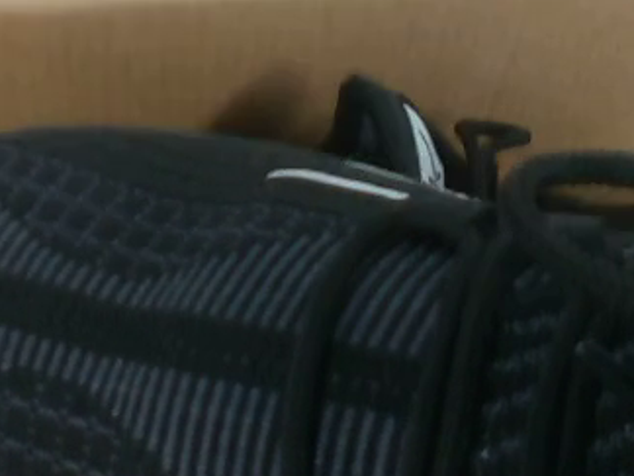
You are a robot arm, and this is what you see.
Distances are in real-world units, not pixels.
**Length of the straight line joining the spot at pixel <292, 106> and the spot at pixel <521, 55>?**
6 cm

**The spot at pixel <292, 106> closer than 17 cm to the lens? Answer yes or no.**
no

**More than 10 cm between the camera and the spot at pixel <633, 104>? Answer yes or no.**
yes

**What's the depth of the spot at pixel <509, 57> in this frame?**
31 cm

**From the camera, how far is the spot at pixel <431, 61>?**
31 cm

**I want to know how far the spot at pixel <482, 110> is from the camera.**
32 cm

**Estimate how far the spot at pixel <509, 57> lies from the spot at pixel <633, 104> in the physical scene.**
4 cm

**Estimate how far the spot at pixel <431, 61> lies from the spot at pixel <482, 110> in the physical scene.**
2 cm

